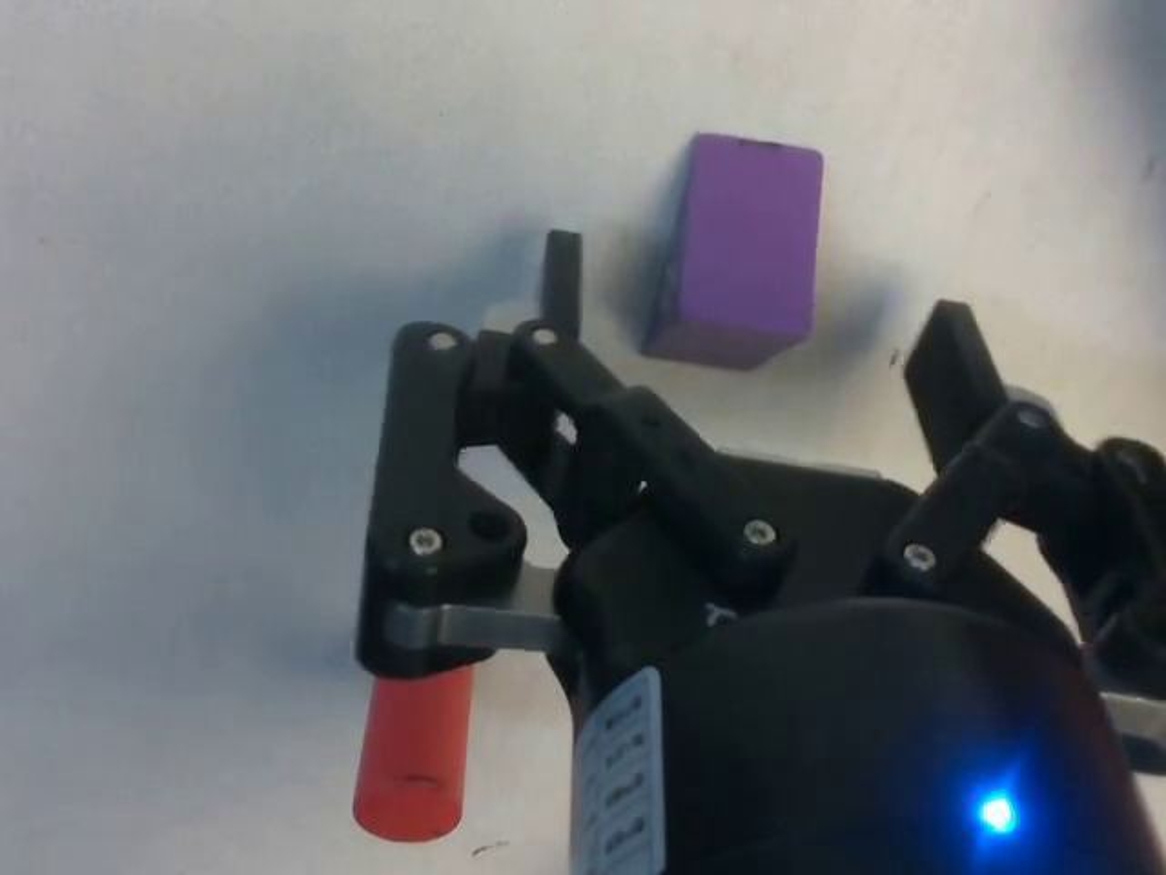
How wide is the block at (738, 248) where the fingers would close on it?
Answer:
1.2 inches
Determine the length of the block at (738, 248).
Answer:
2.1 inches
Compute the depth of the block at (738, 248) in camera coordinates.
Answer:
9.1 inches
